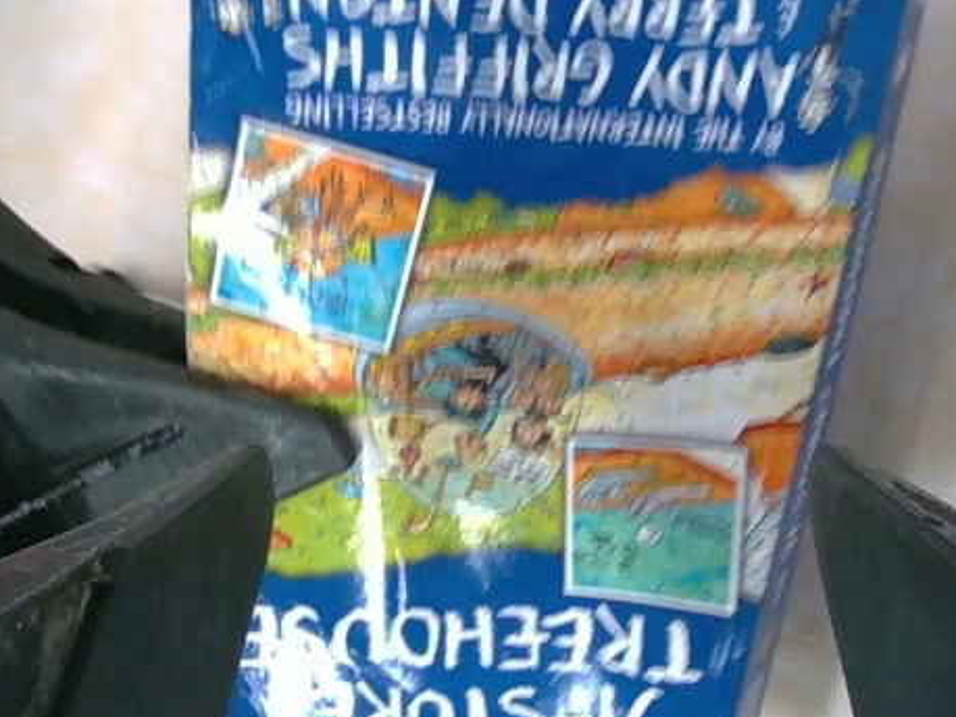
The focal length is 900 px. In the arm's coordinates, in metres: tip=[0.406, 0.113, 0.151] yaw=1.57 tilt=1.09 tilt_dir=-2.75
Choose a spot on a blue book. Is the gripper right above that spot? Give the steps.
Blue book: pixel (517, 394)
Going straight down, the gripper lands at: (667, 453)
Gap right in the image ≈ -0.025 m
Gap up in the image ≈ 0.012 m
Image right, in the arm's axes = (cos(yaw), sin(yaw)) = (cos(1.57), sin(1.57)) = (0.001, 1.000)
Image up, in the arm's axes = (-sin(yaw), cos(yaw)) = (-1.000, 0.001)
Move = gap right × image right + gap up × image up = -0.025 × (0.001, 1.000) + 0.012 × (-1.000, 0.001) = (-0.012, -0.025) m
Goal = tip + move = (0.406, 0.113) + (-0.012, -0.025) = (0.394, 0.088) m
Length of the move = √((-0.012)² + (-0.025)²) = 0.028 m
Lined up (within 0.02 m)? 0.028 ≥ 0.02, so no
